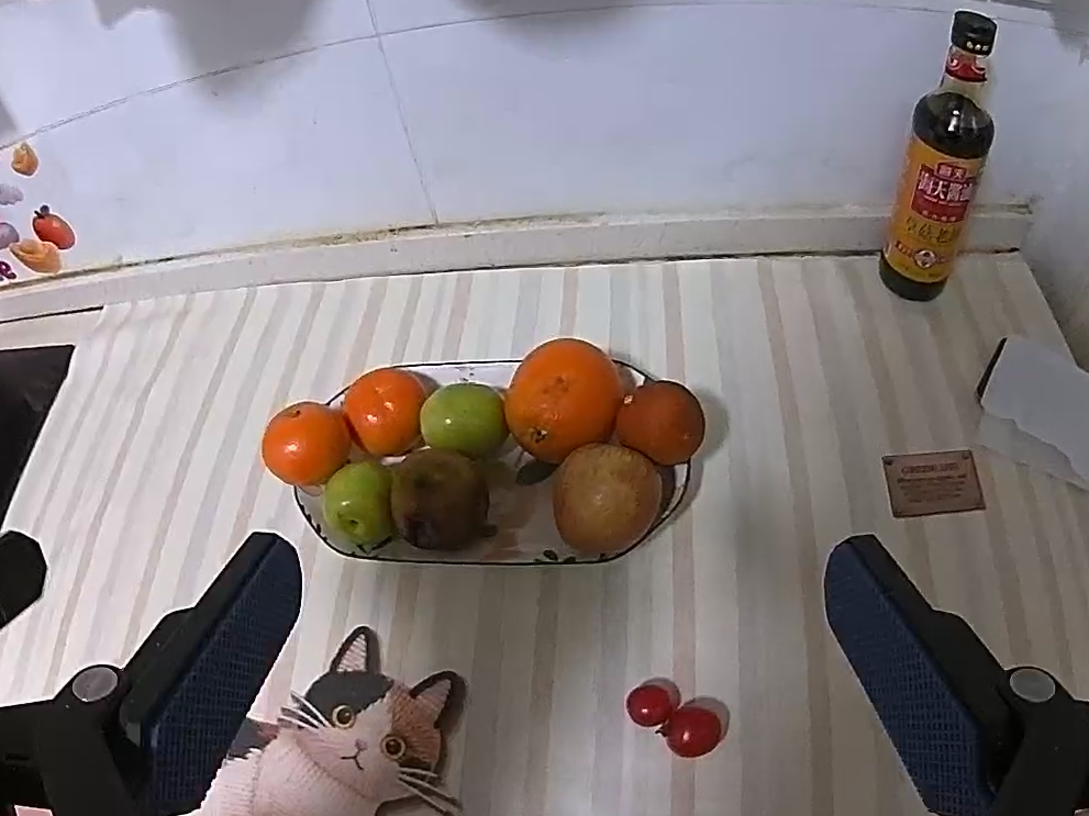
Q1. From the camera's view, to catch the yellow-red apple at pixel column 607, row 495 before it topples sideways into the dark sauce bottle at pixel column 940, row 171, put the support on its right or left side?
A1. right

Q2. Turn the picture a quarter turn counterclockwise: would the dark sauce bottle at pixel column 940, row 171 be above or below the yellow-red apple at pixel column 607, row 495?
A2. above

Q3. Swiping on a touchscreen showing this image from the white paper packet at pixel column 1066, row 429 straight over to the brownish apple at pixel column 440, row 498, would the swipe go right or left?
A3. left

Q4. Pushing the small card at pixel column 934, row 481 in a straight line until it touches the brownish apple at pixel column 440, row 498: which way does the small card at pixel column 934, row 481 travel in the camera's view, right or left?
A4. left

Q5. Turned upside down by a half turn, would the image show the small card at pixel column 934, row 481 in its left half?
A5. yes

